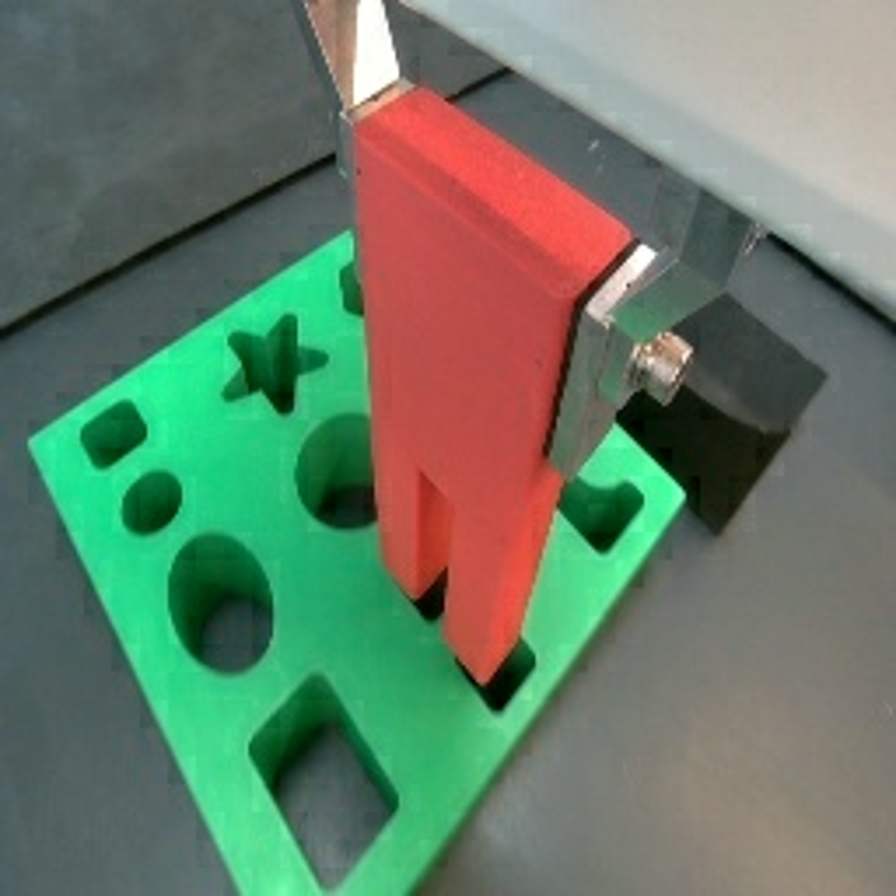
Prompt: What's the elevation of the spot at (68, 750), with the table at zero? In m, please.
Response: 0.000

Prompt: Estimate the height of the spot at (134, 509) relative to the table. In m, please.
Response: 0.040

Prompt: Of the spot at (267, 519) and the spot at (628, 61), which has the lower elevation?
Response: spot at (267, 519)

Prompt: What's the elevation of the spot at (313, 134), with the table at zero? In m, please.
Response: 0.017

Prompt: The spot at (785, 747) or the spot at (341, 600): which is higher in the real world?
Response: spot at (341, 600)

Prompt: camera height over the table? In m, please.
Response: 0.269

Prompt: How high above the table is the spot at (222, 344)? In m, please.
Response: 0.050

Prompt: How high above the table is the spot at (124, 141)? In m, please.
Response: 0.049

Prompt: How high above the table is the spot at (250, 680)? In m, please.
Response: 0.049

